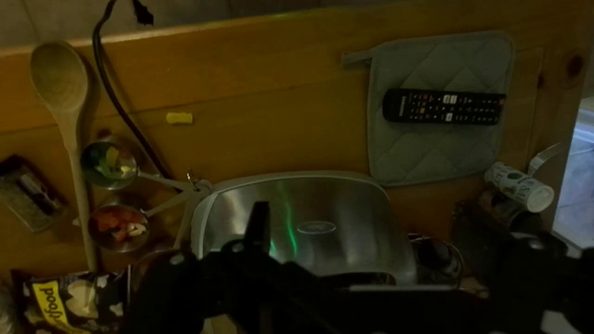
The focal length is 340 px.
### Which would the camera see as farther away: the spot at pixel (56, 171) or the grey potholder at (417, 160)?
The grey potholder at (417, 160) is deeper.

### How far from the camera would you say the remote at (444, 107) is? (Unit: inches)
It's 17.9 inches away.

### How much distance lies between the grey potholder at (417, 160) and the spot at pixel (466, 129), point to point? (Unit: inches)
Looks like 3.3 inches.

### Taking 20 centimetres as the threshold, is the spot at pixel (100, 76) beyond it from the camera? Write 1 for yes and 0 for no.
1

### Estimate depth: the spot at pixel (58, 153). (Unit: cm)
40.5 centimetres or so.

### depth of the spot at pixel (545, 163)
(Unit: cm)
Close to 55.6 centimetres.

